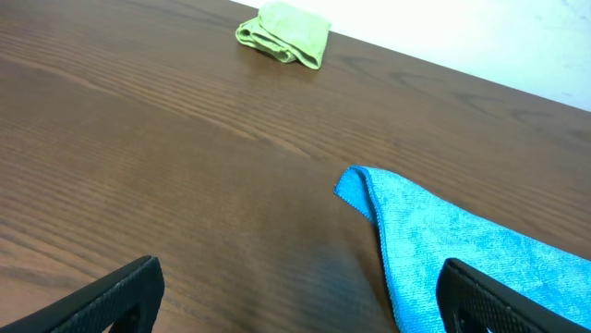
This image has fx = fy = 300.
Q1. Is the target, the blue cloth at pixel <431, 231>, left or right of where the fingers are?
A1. Right

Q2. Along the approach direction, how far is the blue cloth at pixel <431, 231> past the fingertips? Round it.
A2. 14 centimetres

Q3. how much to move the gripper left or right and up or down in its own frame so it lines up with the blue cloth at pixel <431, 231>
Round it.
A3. Right: 12 centimetres; down: 9 centimetres

